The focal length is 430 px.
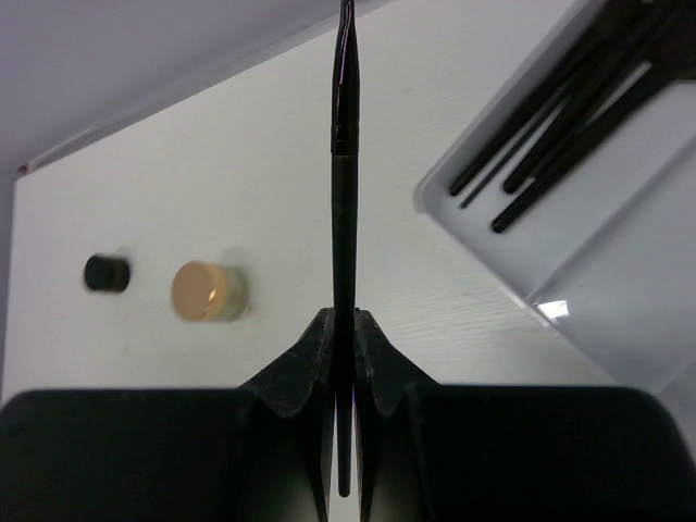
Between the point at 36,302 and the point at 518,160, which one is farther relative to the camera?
the point at 36,302

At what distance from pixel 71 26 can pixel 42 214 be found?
31.9 cm

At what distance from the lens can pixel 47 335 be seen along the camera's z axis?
1.892 ft

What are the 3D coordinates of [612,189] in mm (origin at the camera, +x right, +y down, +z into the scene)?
(172, -45, 272)

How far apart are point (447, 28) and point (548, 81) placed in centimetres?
10.3

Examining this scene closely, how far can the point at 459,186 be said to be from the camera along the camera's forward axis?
0.32 metres

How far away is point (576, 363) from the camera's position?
272mm

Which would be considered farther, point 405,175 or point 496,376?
point 405,175

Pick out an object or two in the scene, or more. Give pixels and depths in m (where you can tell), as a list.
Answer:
- thin black brush [345,164]
- table [435,317]: 0.321 m

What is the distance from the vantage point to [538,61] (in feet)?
0.91

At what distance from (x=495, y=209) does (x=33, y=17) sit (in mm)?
455

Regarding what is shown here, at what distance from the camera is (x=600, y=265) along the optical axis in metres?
0.27

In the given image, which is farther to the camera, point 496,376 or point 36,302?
point 36,302

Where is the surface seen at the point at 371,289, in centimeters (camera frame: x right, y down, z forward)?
(2.2, 2.5, 34.9)

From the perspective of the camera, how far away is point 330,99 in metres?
0.40

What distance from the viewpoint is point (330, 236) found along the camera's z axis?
0.38 metres

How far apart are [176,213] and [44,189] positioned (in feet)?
1.02

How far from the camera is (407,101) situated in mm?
357
